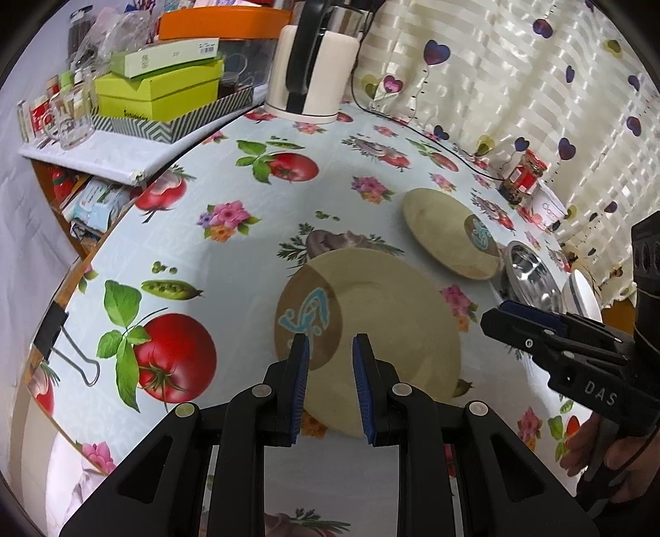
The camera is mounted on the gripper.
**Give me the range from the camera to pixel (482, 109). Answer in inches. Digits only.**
16.9

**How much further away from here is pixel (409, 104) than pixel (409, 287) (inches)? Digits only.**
10.5

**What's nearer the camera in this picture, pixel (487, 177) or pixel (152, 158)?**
pixel (152, 158)

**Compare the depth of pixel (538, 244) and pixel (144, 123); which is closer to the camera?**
pixel (144, 123)

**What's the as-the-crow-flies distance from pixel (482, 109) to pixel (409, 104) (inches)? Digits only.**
7.4

